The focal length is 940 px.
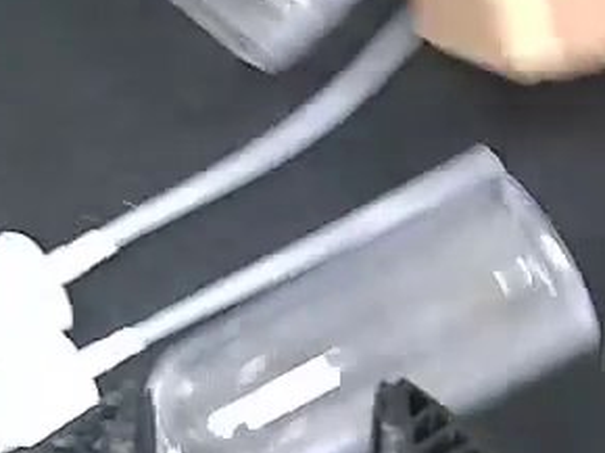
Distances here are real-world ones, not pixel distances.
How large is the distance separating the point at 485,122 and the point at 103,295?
0.324 feet

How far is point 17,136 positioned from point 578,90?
5.13 inches

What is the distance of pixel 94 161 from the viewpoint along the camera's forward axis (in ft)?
0.698

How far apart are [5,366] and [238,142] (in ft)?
0.254

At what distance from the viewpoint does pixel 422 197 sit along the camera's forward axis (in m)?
0.232

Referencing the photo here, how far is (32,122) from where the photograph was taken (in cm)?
20.7

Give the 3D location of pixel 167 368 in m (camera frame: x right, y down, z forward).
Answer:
(-0.033, 0.034, 0.226)

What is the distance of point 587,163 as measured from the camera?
0.777 ft

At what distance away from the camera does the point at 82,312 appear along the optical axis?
0.726ft

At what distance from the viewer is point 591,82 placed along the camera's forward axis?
0.761ft

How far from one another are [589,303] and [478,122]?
57 millimetres

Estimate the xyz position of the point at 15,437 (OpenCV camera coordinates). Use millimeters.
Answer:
(-71, 52, 227)

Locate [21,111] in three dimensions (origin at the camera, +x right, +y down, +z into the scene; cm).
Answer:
(-6.1, -2.5, 20.6)

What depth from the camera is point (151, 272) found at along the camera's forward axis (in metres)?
0.222

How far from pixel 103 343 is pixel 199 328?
24mm

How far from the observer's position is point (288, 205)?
0.741 ft

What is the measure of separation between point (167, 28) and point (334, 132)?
0.045 m

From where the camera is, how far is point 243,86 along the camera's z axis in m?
0.217
